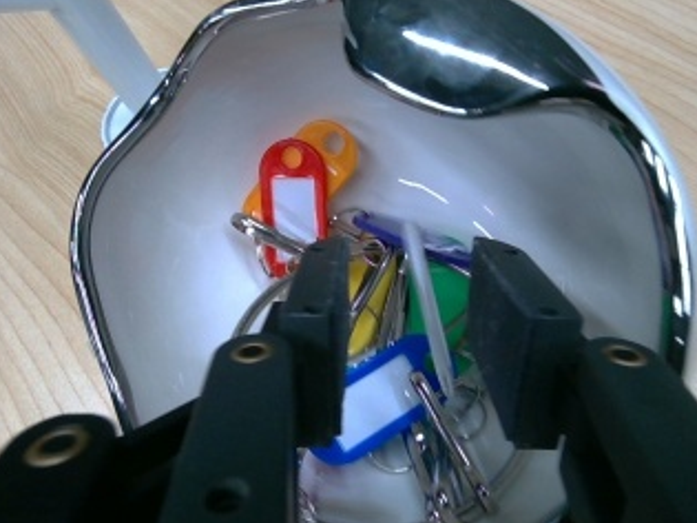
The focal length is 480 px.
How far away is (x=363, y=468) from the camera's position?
0.150 metres

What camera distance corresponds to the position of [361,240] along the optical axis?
0.155 meters

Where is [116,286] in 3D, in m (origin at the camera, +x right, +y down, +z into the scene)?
(-0.057, 0.006, 0.121)

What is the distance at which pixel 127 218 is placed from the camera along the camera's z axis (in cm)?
12.4

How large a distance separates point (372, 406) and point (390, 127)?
80 mm

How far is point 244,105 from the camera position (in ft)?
0.435

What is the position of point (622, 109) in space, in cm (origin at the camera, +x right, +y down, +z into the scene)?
(4.4, -2.4, 7.4)

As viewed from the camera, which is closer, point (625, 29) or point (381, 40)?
point (381, 40)

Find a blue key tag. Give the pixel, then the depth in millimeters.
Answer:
[383,400], 130 millimeters

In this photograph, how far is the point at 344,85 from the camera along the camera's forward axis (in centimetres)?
13.3

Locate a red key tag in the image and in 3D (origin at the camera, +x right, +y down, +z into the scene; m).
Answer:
(290,200), at (-0.018, -0.019, 0.152)

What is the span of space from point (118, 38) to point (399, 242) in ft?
0.420

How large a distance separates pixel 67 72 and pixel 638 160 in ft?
0.952

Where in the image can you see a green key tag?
[443, 300]

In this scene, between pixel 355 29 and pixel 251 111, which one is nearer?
pixel 355 29

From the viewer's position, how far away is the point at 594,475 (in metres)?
0.062

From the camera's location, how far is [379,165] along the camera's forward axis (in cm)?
14.9

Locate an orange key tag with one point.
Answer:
[337, 149]

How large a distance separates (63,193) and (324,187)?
6.08 inches

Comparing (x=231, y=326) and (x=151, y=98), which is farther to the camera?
(x=231, y=326)

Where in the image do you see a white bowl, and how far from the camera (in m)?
[169, 262], 0.137 m

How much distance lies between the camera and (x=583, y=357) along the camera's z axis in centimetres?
6.8
